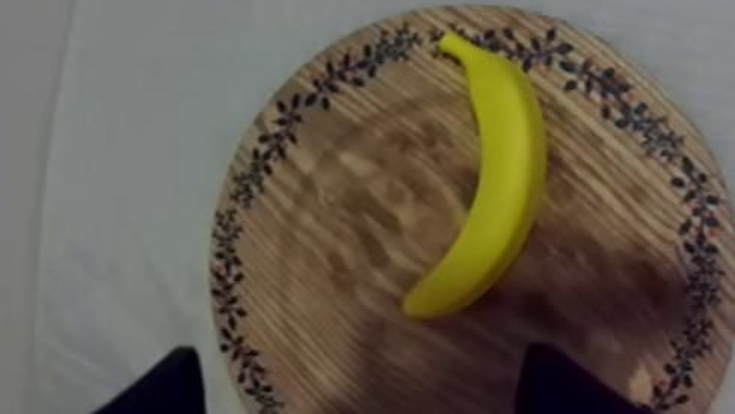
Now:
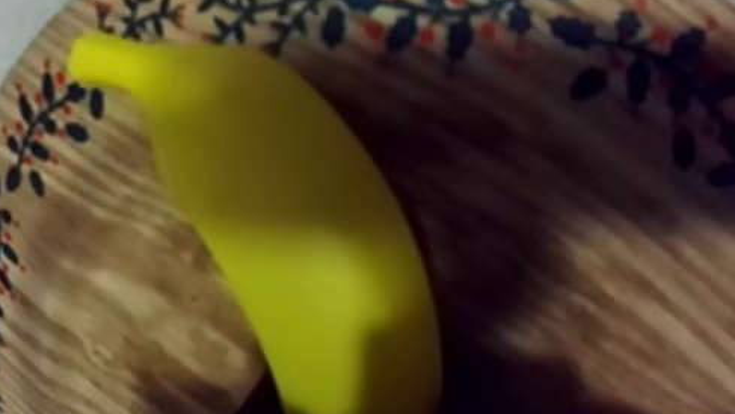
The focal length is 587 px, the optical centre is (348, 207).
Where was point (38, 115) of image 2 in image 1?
[337, 71]
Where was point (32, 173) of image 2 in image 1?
[324, 98]
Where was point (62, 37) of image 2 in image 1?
[362, 36]
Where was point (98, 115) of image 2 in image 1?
[371, 76]
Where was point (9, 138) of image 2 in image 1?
[314, 80]
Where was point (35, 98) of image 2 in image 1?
[338, 64]
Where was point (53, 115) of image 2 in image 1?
[346, 72]
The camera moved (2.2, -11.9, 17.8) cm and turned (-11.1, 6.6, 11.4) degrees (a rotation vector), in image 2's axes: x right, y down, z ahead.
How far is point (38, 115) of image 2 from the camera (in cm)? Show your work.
Match in image 1: (337, 71)
Lens distortion: too large to triangulate
Estimated depth ~ 15.4 cm
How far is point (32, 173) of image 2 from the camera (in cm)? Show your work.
Match in image 1: (324, 98)
Lens distortion: too large to triangulate
Estimated depth ~ 16.2 cm
